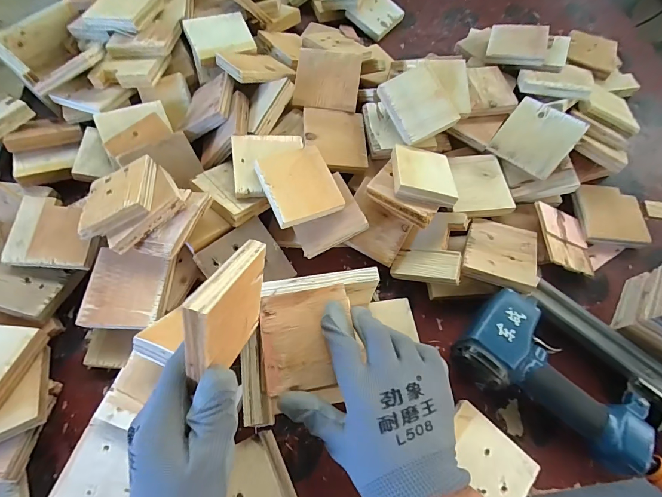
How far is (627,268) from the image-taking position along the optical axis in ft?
1.532

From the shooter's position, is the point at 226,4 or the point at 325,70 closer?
the point at 325,70

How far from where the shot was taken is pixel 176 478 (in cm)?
21.8

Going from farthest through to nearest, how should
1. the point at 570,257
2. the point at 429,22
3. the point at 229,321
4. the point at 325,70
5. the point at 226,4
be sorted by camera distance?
the point at 429,22
the point at 226,4
the point at 325,70
the point at 570,257
the point at 229,321

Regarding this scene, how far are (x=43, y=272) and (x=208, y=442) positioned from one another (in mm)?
331

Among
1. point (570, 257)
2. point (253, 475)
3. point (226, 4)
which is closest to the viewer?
point (253, 475)

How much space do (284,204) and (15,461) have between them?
1.172 ft

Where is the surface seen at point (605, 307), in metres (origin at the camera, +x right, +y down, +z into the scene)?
(0.354, 0.076, 0.442)

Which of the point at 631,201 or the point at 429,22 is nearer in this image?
the point at 631,201

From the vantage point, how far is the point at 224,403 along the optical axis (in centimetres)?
23.5

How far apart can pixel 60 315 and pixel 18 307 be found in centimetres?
4.2

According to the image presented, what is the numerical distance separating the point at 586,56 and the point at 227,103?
1.999ft

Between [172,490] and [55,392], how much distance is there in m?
0.248

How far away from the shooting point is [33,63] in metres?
0.561

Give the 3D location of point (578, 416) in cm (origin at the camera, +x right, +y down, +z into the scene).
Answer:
(25.2, 17.1, 35.0)

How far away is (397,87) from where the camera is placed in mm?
450

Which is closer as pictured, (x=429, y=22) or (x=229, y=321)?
(x=229, y=321)

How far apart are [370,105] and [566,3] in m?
0.586

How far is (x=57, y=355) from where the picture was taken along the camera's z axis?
0.392 m

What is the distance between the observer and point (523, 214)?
18.67 inches

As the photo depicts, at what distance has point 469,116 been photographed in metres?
0.496

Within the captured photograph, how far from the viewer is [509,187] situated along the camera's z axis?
1.555ft

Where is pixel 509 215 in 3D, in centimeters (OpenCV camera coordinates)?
(24.8, -4.6, 47.6)
